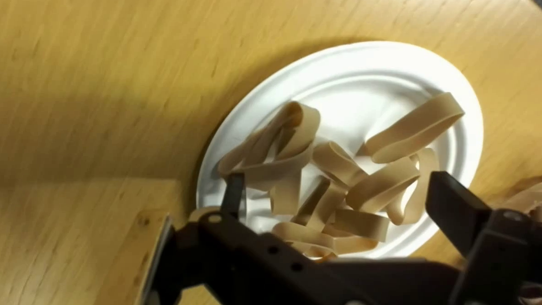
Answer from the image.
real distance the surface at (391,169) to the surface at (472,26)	8.6 cm
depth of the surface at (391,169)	18.4 cm
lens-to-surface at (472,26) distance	17.3 cm
